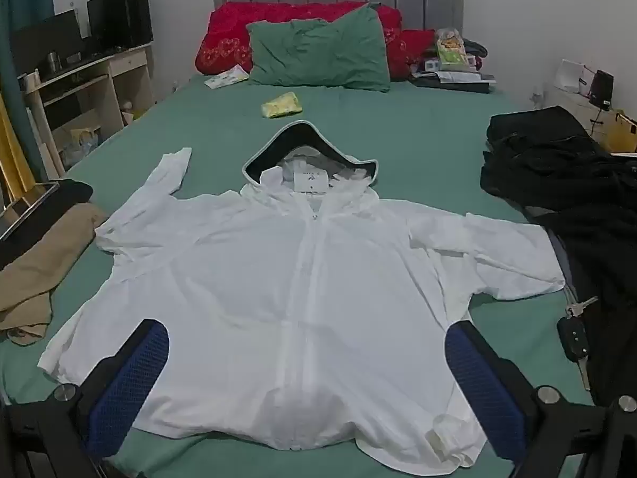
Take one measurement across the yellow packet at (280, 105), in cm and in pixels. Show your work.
Actual span: about 11.8 cm
Endpoints: (261, 110), (299, 101)
Span in the image = sqrt((299 - 261)^2 + (110 - 101)^2) = 39 px
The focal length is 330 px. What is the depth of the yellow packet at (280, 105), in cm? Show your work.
Depth = focal length * actual span / span in the image = 330 * 11.8 / 39 = 99.8 cm
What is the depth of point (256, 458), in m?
0.245
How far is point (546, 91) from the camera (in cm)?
162.4
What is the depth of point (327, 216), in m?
0.521
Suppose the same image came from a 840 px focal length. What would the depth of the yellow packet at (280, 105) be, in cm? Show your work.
Depth = focal length * actual span / span in the image = 840 * 11.8 / 39 = 254.2 cm
